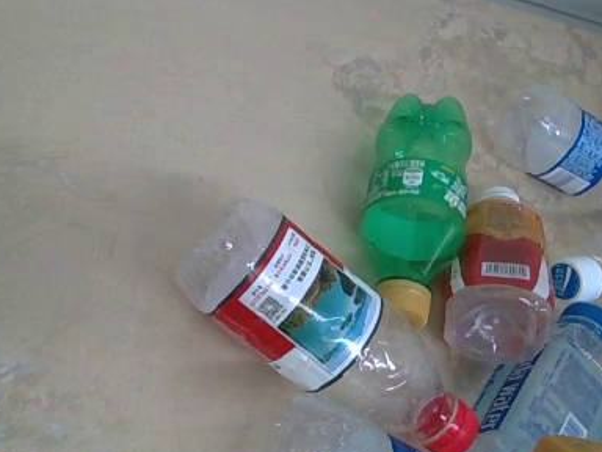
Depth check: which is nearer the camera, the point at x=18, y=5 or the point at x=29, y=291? the point at x=29, y=291
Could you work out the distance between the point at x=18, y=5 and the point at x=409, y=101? 253 millimeters
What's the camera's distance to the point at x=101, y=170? 334 millimeters
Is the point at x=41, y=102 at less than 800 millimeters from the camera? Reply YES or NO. YES
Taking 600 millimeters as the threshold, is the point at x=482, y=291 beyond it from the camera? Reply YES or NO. NO
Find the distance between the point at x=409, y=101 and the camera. 411 millimeters
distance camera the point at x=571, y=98 605 millimeters
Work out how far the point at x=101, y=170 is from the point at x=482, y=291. 222 millimeters
